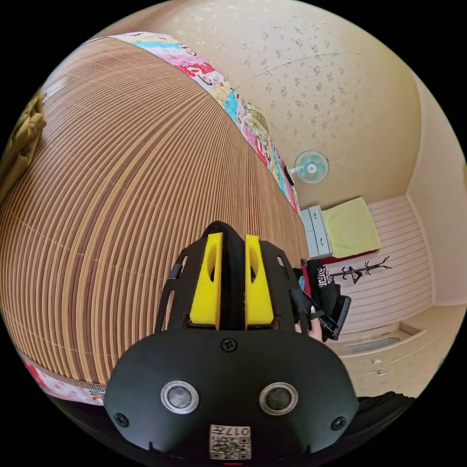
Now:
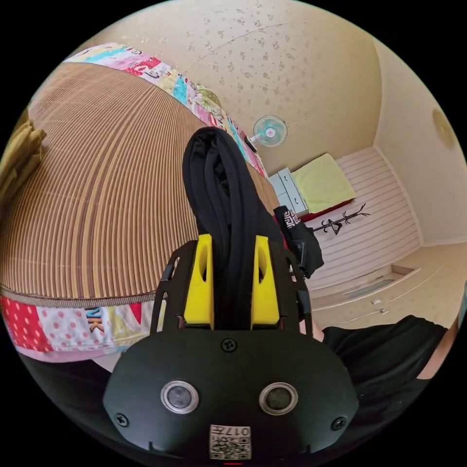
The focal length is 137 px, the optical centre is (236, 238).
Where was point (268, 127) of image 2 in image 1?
[310, 163]
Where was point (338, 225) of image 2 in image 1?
[358, 275]
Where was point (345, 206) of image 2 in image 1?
[368, 255]
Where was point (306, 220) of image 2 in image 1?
[327, 262]
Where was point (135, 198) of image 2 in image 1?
[156, 254]
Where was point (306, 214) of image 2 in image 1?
[328, 257]
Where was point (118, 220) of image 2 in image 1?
[127, 290]
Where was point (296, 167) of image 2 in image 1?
[328, 206]
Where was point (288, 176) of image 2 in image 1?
[318, 214]
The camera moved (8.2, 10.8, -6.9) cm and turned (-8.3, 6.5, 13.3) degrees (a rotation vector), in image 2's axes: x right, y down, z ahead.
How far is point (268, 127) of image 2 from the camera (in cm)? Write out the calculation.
Same point in image 1: (310, 163)
Lens distortion: too large to triangulate
Estimated depth ≈ 126.6 cm
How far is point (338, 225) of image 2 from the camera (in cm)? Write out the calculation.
Same point in image 1: (358, 275)
Lens distortion: too large to triangulate
Estimated depth ≈ 212.1 cm
